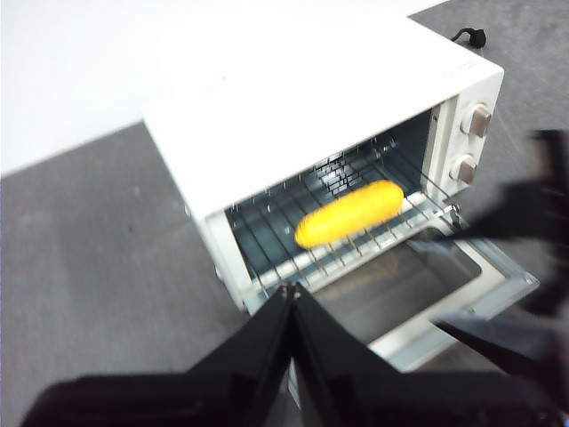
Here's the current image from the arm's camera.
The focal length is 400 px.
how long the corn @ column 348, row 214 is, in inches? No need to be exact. I make the corn @ column 348, row 214 about 5 in.
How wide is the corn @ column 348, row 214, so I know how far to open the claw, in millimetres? 44 mm
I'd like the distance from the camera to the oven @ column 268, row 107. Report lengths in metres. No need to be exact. Around 0.44 m.
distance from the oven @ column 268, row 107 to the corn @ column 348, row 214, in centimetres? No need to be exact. It comes to 15 cm.
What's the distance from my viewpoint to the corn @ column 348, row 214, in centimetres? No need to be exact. 45 cm or so.
